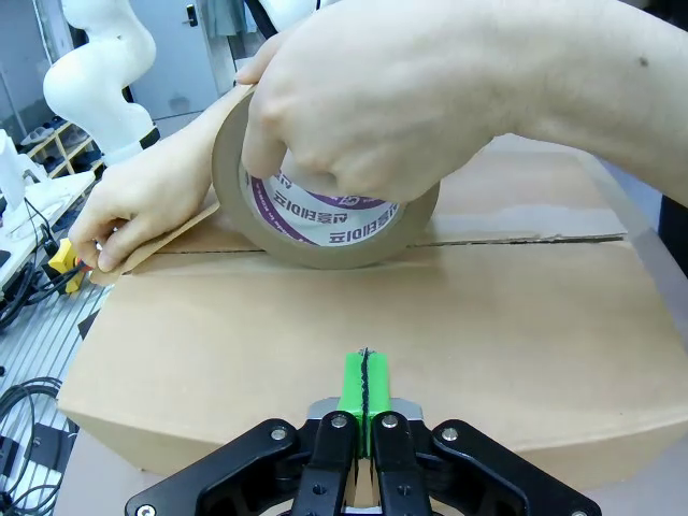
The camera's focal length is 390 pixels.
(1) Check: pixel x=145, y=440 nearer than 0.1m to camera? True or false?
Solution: false
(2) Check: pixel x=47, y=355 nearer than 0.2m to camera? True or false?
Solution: false
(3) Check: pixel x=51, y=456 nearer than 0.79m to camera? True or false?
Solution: true
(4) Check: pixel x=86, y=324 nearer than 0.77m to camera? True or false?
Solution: true
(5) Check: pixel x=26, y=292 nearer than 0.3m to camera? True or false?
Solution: false
